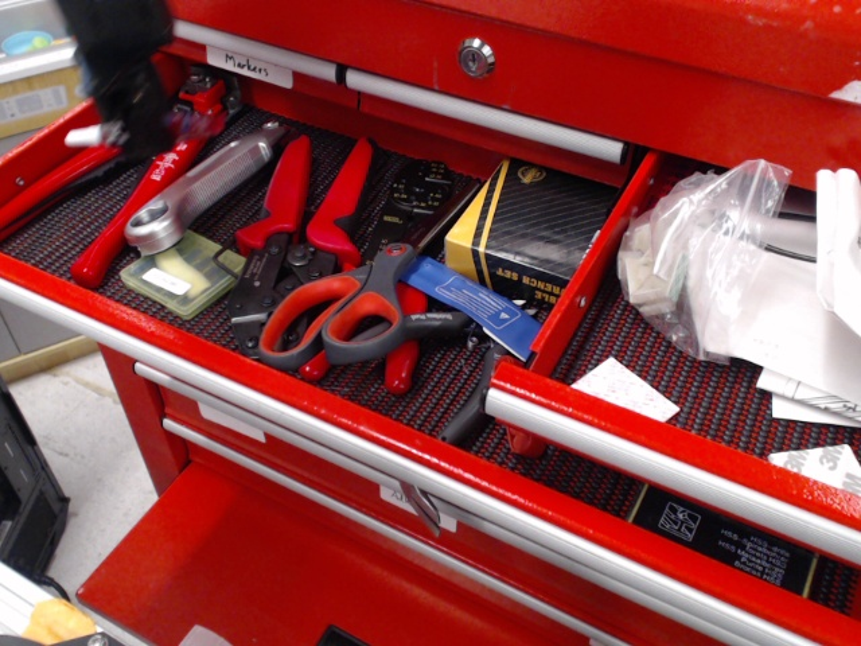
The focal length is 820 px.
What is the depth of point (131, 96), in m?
0.403
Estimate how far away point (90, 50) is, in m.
0.393
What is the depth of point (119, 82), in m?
0.397
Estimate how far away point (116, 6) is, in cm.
38.0
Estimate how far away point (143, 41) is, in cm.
39.4
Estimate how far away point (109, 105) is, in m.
0.380
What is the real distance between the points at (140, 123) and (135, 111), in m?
0.016
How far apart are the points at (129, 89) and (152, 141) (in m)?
0.038
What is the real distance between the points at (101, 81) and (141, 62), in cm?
5.8
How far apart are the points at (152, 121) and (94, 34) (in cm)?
4.8
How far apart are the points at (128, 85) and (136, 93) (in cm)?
0.5
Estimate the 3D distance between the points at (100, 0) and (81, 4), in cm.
0.9
